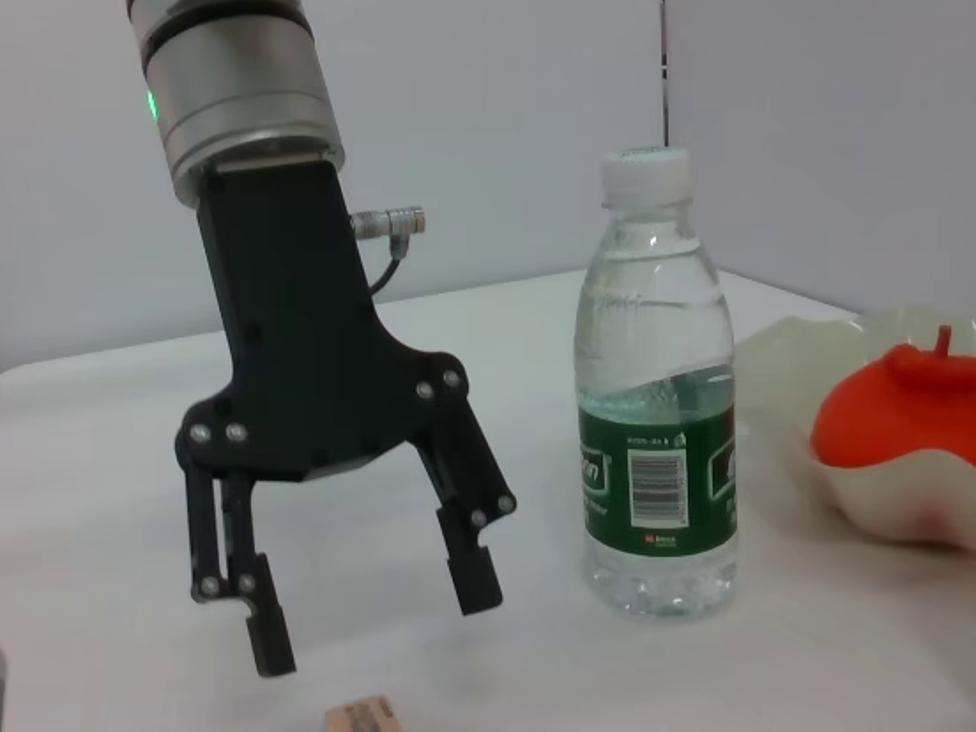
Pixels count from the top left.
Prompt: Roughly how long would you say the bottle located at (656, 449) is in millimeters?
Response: 177 mm

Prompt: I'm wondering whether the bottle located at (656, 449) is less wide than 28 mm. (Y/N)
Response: N

